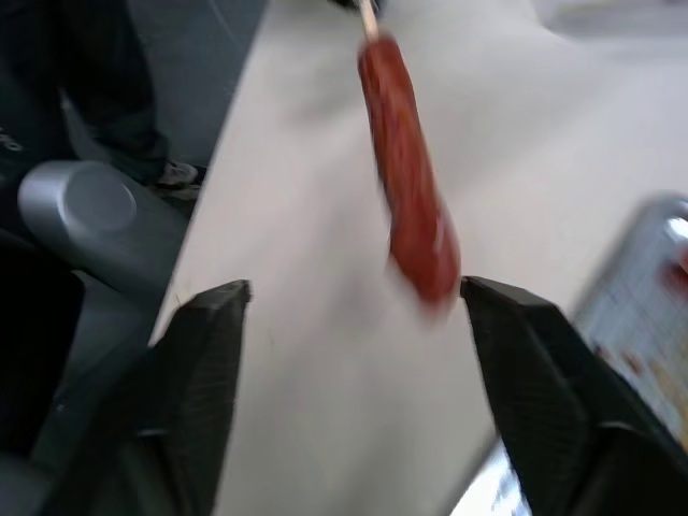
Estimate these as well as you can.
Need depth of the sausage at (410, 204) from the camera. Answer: Depth: 11.3 cm.
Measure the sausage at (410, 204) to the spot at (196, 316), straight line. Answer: I'd say 6.4 cm.
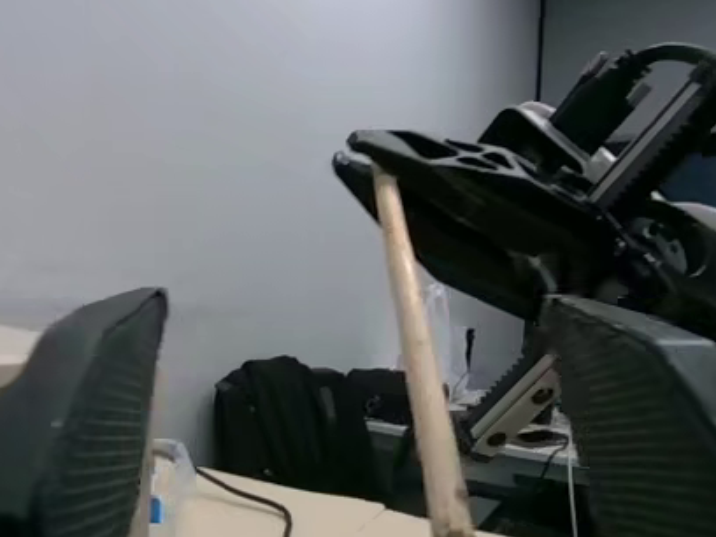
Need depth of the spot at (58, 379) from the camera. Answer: Depth: 7.0 cm.
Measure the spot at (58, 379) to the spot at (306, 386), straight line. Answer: I'd say 112.6 cm.
